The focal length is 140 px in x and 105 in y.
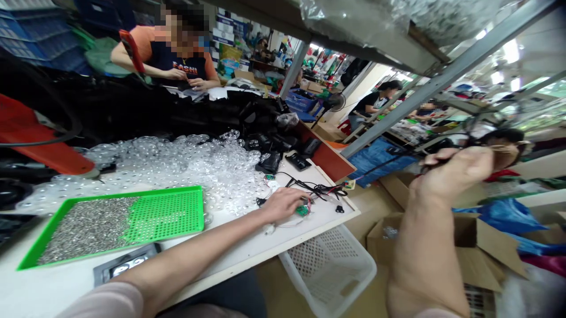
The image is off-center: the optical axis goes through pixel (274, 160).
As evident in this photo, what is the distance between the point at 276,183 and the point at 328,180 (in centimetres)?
23.4

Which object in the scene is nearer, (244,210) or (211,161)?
(244,210)

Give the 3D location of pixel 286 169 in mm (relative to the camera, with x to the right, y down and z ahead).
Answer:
(49, 48, 594)

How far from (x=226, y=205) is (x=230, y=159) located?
189mm

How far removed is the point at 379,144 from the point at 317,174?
5.192ft

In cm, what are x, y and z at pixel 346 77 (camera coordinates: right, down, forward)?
(118.6, -182.4, 232.0)

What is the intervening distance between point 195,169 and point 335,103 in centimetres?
197.2

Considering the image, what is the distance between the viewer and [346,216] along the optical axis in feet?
1.59

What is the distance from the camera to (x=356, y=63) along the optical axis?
7.330ft

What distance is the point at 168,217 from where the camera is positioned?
336 mm

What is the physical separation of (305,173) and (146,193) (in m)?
0.53

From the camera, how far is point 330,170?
0.63 m

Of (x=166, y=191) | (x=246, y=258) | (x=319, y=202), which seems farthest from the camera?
(x=319, y=202)

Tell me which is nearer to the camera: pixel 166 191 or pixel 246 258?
pixel 246 258

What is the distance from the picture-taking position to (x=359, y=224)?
4.882ft

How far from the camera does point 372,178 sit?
168.8cm

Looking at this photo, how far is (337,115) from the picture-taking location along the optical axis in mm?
3273

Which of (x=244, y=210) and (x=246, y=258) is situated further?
(x=244, y=210)

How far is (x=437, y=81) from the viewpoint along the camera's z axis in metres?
0.35

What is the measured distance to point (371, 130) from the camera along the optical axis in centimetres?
49.6

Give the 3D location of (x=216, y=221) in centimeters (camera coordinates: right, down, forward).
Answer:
(-15.2, 20.7, 36.4)

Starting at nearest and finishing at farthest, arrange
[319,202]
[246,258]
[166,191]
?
1. [246,258]
2. [166,191]
3. [319,202]

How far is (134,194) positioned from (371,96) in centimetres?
330.6
